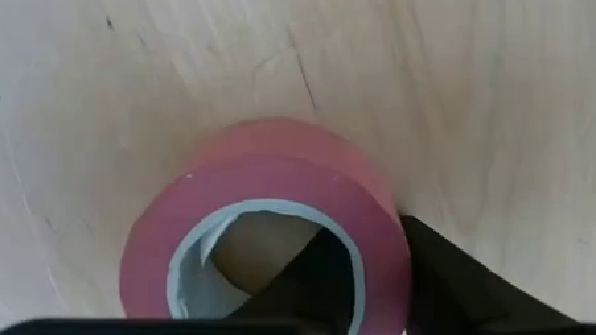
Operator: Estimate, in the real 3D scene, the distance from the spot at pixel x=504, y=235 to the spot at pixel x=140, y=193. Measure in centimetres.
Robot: 9.2cm
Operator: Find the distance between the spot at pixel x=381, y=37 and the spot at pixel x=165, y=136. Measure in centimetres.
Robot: 5.4cm
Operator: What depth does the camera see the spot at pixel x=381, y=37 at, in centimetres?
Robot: 9.2cm
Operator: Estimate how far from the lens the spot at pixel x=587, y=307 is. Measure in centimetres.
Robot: 11.3cm
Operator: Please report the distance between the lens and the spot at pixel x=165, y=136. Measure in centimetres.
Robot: 10.3cm
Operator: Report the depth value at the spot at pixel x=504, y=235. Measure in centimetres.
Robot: 10.7cm
